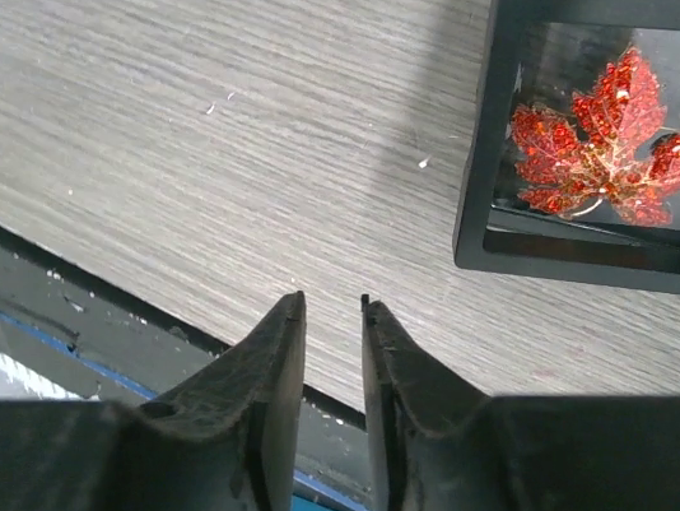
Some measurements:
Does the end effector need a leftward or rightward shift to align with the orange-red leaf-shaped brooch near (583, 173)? right
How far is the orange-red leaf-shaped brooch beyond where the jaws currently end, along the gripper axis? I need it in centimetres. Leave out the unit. 2.1
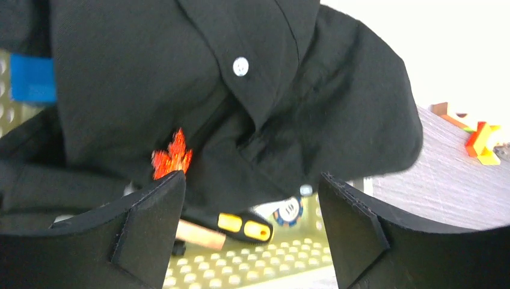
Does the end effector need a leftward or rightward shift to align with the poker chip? right
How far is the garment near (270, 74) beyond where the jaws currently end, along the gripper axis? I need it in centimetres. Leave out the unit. 6.4
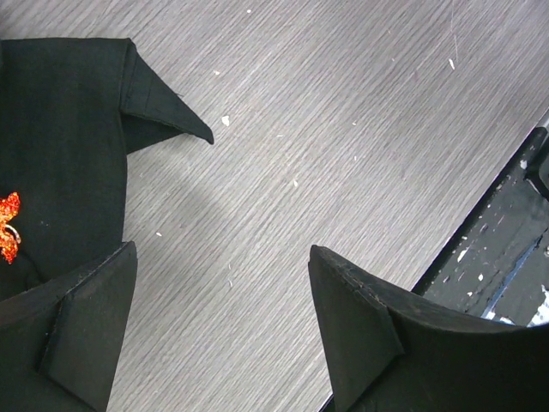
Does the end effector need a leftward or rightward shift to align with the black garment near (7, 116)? left
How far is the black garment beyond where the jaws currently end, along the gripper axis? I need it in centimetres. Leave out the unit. 7.3
